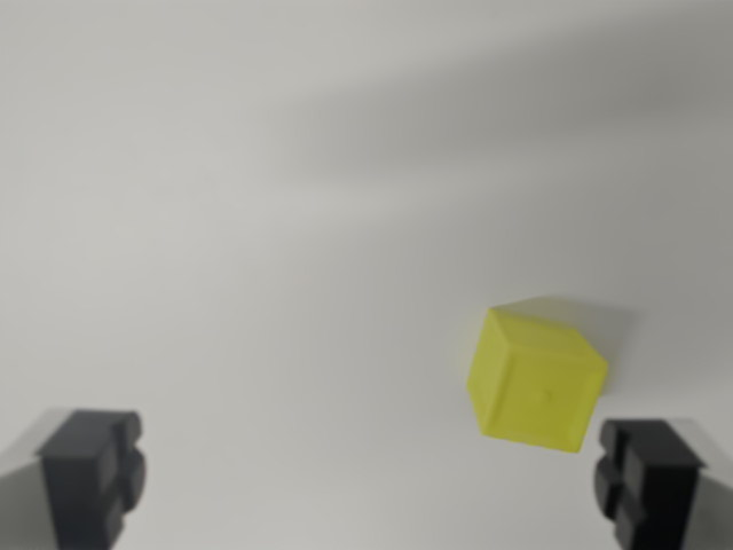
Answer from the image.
(1) In this image, is the yellow cube seen at (534, 384) over 0.4 m away from the camera? Answer in JSON.
Solution: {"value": false}
(2) Compare the depth of the surface at (229, 379) and the surface at (282, 61). Which is farther? Answer in JSON.
Solution: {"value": "surface at (229, 379)"}
(3) Can you tell if the surface at (352, 351) is closer to the camera than the surface at (309, 64)? Answer in JSON.
Solution: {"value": false}
(4) What's the z-distance of the surface at (393, 155) from the camera, in m? Answer in JSON.
Solution: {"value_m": 0.319}
(5) Next, the distance between the surface at (229, 379) and the yellow cube seen at (534, 384). Report lengths in m. Answer in JSON.
Solution: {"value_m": 0.182}
(6) How far apart, point to point, are the surface at (393, 155) and the surface at (282, 61), in m? Answer in JSON.
Solution: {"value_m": 0.076}
(7) The surface at (239, 47): less than 0.4 m from camera? Answer in JSON.
Solution: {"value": true}
